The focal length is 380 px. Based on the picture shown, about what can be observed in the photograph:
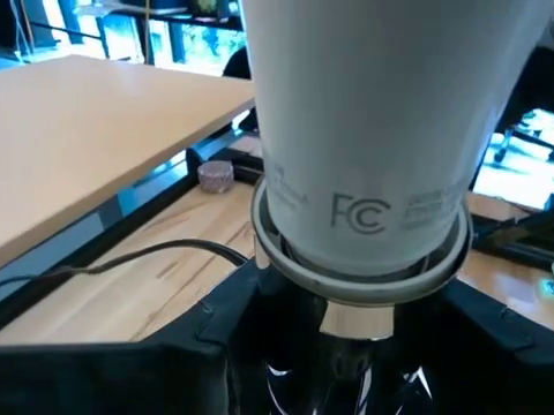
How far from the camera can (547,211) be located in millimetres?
552

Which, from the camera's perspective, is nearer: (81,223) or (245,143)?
(81,223)

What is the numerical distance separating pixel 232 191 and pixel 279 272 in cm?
65.3

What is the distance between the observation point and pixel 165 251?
22.72 inches

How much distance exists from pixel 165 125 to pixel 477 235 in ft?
2.082

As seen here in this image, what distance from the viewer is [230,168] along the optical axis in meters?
0.713

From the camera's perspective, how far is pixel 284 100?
6.1 cm

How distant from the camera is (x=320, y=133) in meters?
0.060

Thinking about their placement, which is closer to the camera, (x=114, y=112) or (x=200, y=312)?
(x=200, y=312)

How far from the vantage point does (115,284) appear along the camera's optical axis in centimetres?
52.0

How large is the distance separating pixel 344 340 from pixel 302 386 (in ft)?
0.059

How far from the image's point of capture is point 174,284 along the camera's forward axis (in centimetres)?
52.4

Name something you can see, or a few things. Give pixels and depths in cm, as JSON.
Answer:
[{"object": "round silver socket", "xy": [358, 288], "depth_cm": 7.2}]

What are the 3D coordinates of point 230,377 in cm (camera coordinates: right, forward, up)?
(-0.8, 6.5, -3.0)

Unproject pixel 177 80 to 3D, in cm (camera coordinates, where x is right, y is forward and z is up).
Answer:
(-27.8, 106.1, 35.7)

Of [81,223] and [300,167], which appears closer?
[300,167]

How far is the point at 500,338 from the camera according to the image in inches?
2.34

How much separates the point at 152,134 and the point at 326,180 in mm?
740
